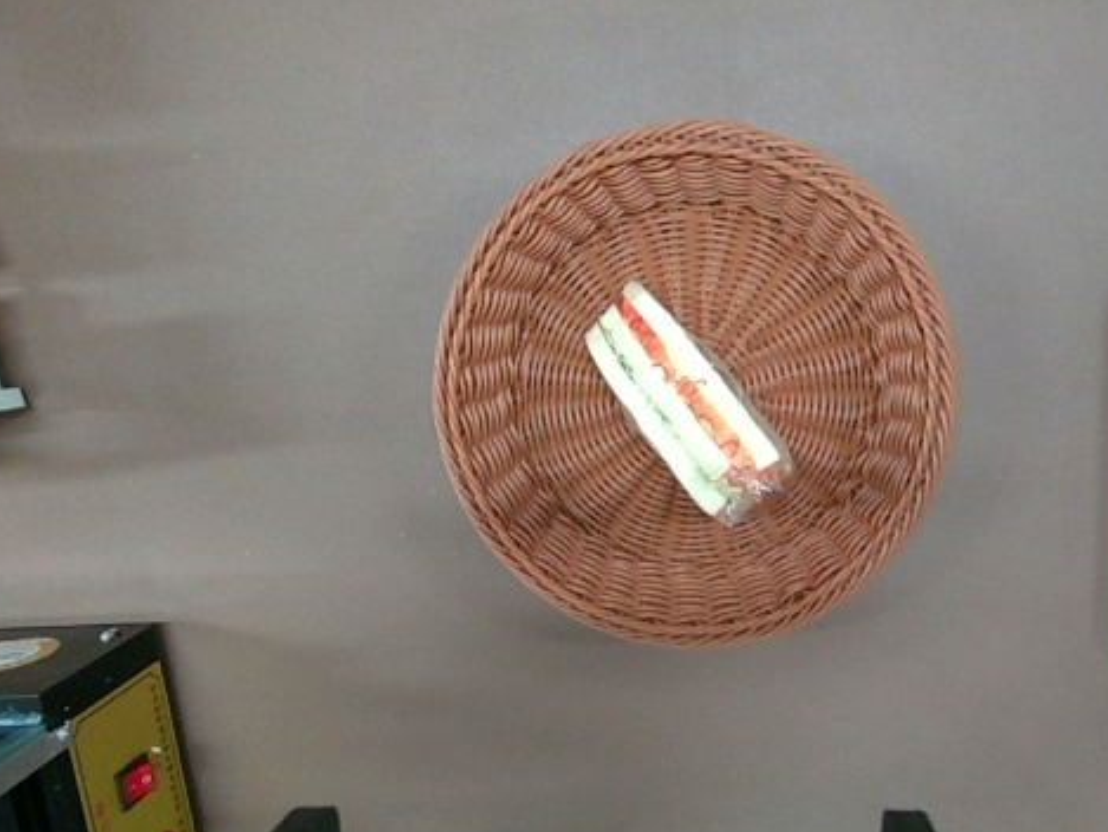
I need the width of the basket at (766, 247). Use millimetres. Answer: 292 mm
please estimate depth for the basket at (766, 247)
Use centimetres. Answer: 53.5 cm
